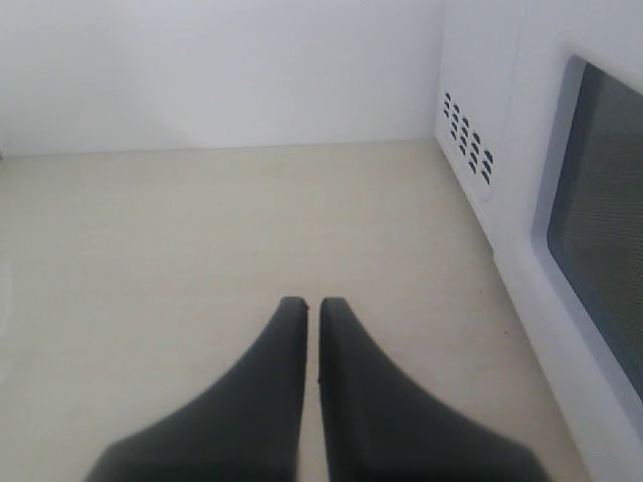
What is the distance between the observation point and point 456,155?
0.533 m

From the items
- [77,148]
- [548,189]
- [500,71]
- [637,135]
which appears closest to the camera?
[637,135]

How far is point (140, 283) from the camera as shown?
0.443 m

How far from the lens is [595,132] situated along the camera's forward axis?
0.272 meters

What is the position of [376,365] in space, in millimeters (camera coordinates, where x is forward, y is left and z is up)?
(85, -10, -25)

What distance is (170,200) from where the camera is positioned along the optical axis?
1.867ft

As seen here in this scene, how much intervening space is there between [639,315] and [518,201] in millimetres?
128

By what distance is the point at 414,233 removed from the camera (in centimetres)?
48.7

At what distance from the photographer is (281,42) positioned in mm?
581

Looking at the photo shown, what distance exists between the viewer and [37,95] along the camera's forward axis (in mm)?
628

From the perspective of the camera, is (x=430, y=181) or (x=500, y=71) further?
(x=430, y=181)

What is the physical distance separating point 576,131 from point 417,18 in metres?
0.324

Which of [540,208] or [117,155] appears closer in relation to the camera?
[540,208]

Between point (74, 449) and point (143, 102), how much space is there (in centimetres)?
43.9

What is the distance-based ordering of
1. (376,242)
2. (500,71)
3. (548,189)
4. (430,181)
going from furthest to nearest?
(430,181) > (376,242) > (500,71) > (548,189)

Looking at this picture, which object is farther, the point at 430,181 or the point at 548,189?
the point at 430,181

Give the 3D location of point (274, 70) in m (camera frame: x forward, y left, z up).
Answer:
(0.601, 0.054, 0.179)

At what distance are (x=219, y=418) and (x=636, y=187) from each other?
0.244m

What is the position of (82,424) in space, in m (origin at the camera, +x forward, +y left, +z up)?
(0.323, 0.153, -0.133)

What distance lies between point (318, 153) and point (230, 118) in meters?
0.123

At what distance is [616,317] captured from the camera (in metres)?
0.258

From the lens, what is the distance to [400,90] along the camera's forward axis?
61.3 cm

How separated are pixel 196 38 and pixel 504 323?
45.4 cm
